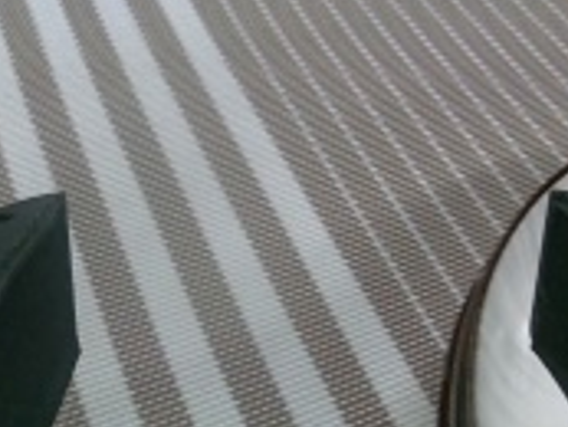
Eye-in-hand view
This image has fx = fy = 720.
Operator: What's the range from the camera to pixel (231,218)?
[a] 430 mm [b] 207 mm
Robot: [b] 207 mm
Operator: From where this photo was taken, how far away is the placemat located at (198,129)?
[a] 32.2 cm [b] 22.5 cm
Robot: [b] 22.5 cm
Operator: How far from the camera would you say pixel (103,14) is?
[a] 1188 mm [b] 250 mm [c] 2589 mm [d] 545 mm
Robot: [b] 250 mm
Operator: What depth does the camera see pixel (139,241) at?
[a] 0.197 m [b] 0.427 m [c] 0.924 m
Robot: [a] 0.197 m
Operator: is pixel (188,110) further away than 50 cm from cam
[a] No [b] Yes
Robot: [a] No
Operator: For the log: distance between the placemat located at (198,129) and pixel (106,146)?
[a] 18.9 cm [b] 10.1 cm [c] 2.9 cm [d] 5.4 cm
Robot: [c] 2.9 cm
